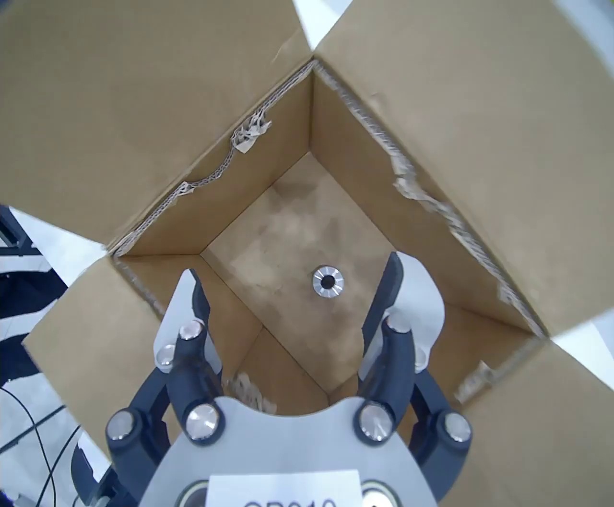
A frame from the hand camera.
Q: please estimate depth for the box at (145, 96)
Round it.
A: 5 inches.
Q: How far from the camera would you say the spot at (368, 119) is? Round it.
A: 7 inches.
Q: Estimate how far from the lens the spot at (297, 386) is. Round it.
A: 12 inches.
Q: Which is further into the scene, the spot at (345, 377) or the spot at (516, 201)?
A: The spot at (345, 377).
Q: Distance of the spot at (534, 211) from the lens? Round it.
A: 6 inches.
